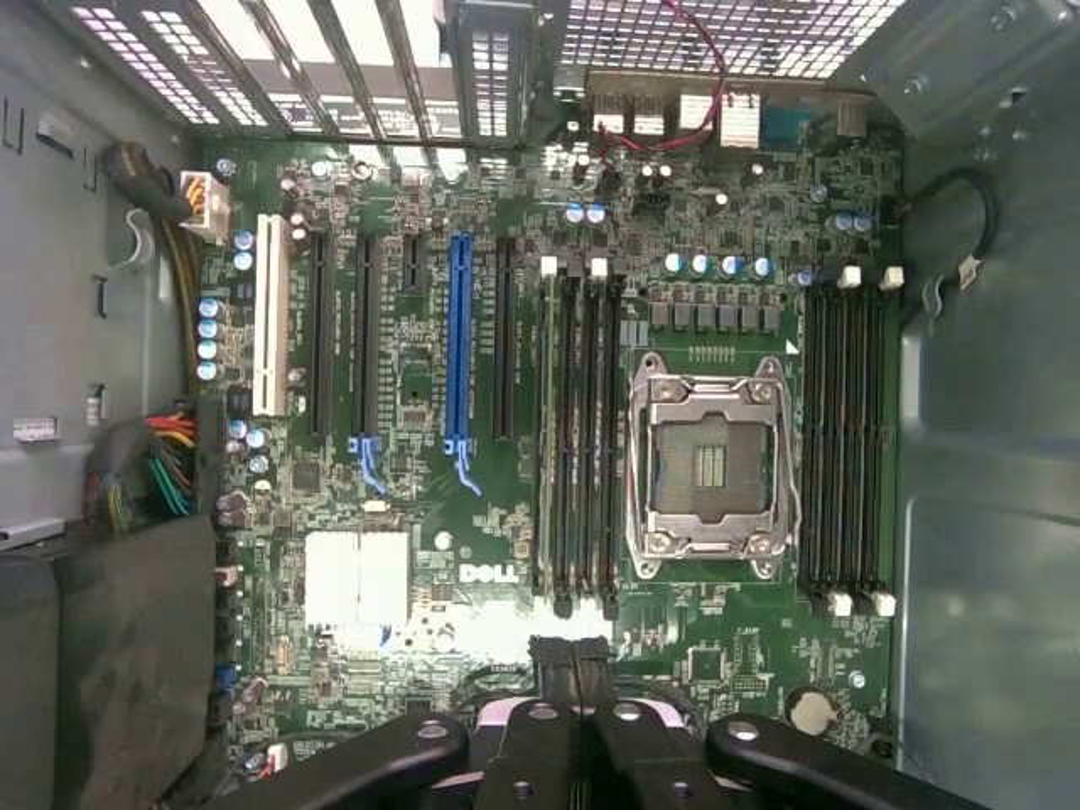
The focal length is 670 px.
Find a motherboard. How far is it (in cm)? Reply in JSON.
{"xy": [508, 375], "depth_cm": 30.1}
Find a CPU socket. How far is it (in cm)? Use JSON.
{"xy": [711, 476], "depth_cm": 30.6}
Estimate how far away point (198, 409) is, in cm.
27.3
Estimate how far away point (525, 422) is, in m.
0.303
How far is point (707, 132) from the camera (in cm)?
28.3
